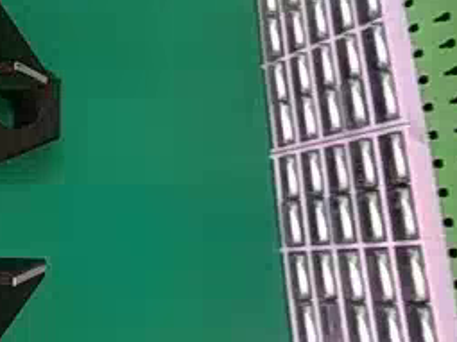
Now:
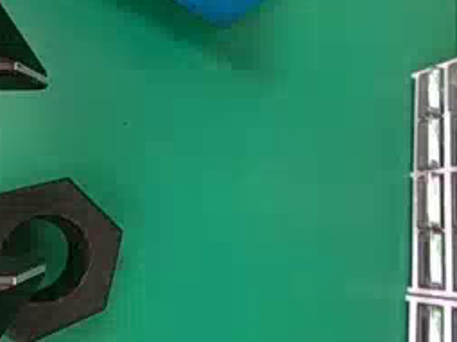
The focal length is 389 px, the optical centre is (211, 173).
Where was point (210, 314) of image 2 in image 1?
[131, 163]
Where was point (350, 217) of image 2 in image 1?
[222, 96]
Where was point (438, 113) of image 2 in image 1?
[275, 15]
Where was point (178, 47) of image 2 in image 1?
out of view
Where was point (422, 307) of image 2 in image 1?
[281, 160]
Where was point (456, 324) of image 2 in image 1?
[304, 164]
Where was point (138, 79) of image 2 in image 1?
out of view
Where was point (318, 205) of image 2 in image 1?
[197, 85]
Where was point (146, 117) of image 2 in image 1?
[51, 7]
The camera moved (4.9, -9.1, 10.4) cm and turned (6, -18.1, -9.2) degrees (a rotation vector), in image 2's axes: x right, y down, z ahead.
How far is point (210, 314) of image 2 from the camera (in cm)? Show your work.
Match in image 1: (131, 163)
Lens distortion: small
Without the rotation = (131, 163) rotated by (-6, 18.1, 9.2) degrees = (254, 201)
Shift in y = 201 - 314 = -113 px
Pixels from centre = 201 - 173 = 28 px
Depth = (focal length * move down - pixels from centre * move ahead) / shift = (389 * (-9.1) - 28 * 10.4) / (-113) = (-3539.9 - 291.2) / (-113) = -3831.1 / (-113) = 33.9 cm
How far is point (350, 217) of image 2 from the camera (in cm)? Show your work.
Match in image 1: (222, 96)
Lens distortion: small
Without the rotation = (222, 96) rotated by (-6, 18.1, 9.2) degrees = (359, 147)
Shift in y = 147 - 217 = -70 px
Pixels from centre = 147 - 173 = -26 px
Depth = (focal length * move down - pixels from centre * move ahead) / shift = (389 * (-9.1) - (-26) * 10.4) / (-70) = (-3539.9 - (-270.4)) / (-70) = -3269.5 / (-70) = 46.7 cm
